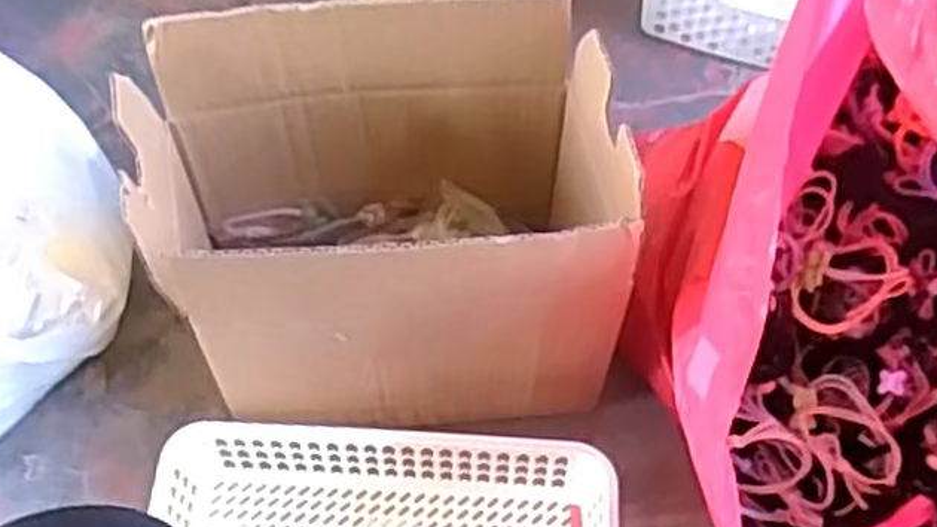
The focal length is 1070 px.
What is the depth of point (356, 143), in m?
0.523
